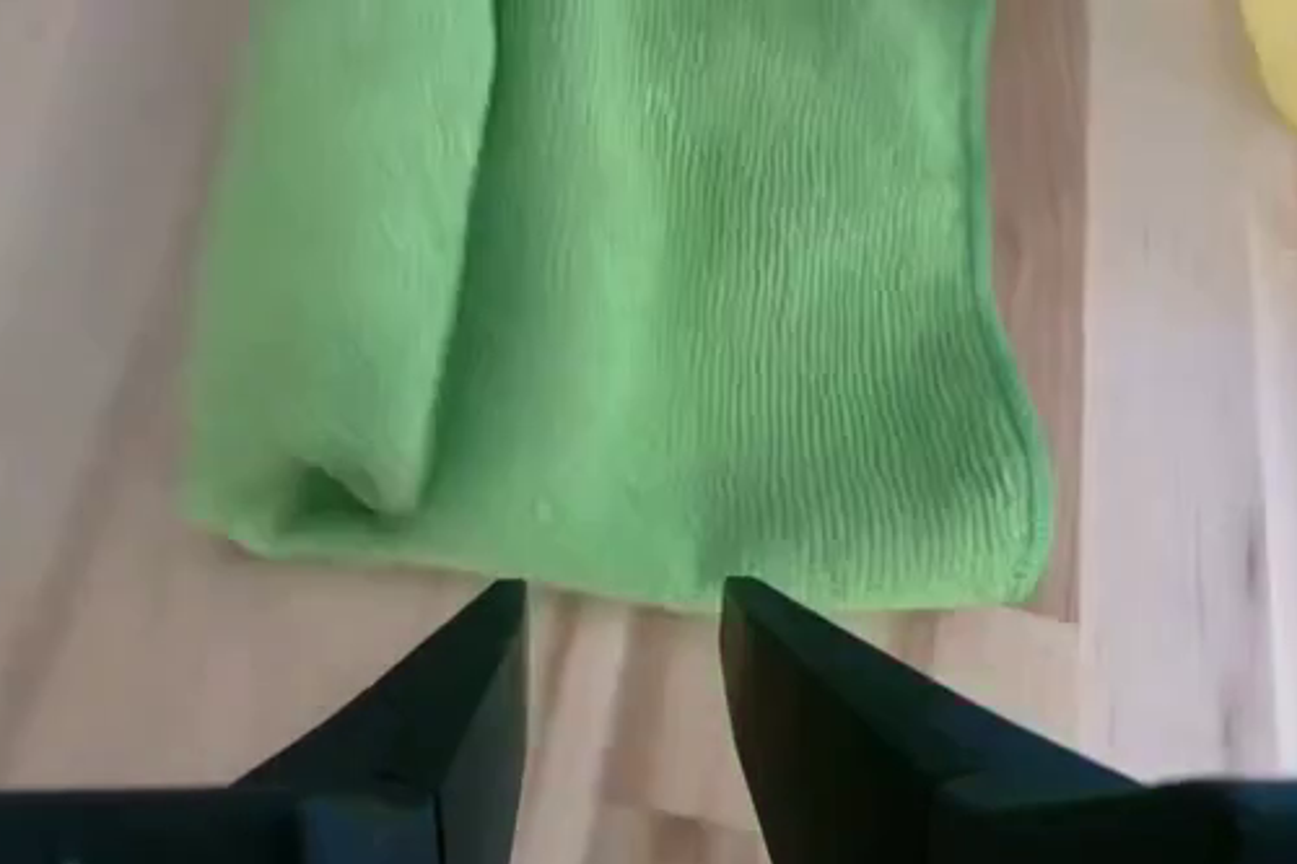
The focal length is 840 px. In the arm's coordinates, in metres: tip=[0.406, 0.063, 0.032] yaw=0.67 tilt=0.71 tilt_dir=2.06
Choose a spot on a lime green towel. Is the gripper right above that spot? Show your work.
Lime green towel: at (605, 359)
Where the gripper would land: (571, 649)
Gap right in the image ≈ 0.006 m
Gap up in the image ≈ 0.053 m
Image right, in the arm's axes = (cos(yaw), sin(yaw)) = (cos(0.67), sin(0.67)) = (0.784, 0.621)
Image up, in the arm's axes = (-sin(yaw), cos(yaw)) = (-0.621, 0.784)
Move = gap right * image right + gap up * image up = 0.006 * (0.784, 0.621) + 0.053 * (-0.621, 0.784) = (-0.028, 0.045) m
Goal = tip + move = (0.406, 0.063) + (-0.028, 0.045) = (0.378, 0.108) m
Distance to move = sqrt((-0.028)^2 + 0.045^2) = 0.053 m
Lined up (within 0.02 m)? 0.053 >= 0.02, so no
